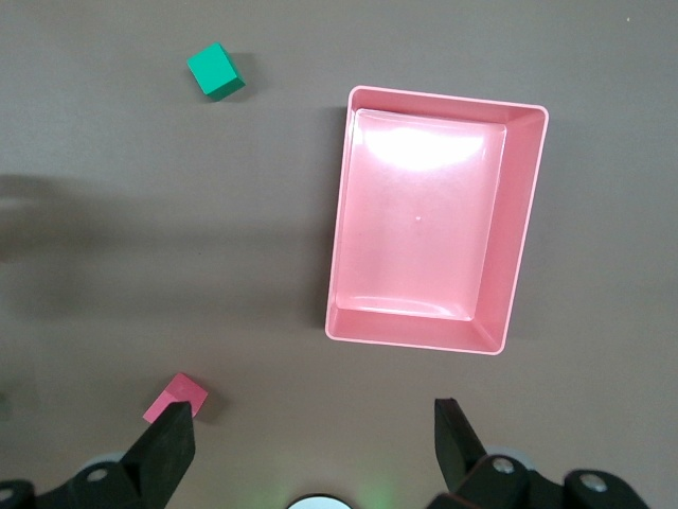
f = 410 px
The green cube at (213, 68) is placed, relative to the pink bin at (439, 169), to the left in this shot.
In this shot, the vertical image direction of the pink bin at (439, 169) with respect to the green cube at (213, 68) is down.
